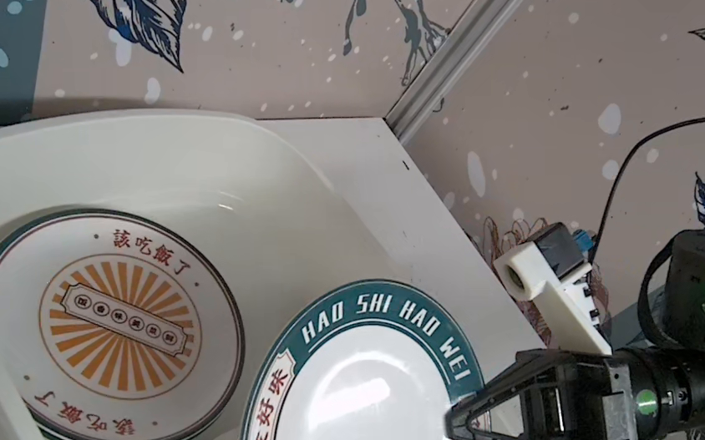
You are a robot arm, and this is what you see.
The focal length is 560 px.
Ranking the spot at 62,427 and the spot at 216,373 by distance from the camera, which comes out farther? Tell me briefly. The spot at 216,373 is deeper.
How much more remote from the camera is the spot at 438,51 than the spot at 324,189? A rough figure will do. Tell me briefly. My estimate is 35 cm.
Tell me the distance from the viewpoint to the spot at 119,55. A rough figure will do. Tell me briefly. The depth is 53 cm.
How far back from the lens is the spot at 199,202? A rough figure will do. Tell me briefly. Maybe 53 cm.
Tell me how far it is between the spot at 62,427 and the spot at 199,202. A rough figure will do. Tell me briefly. I'd say 24 cm.
Under 45 cm from the camera, the spot at 578,184? nope
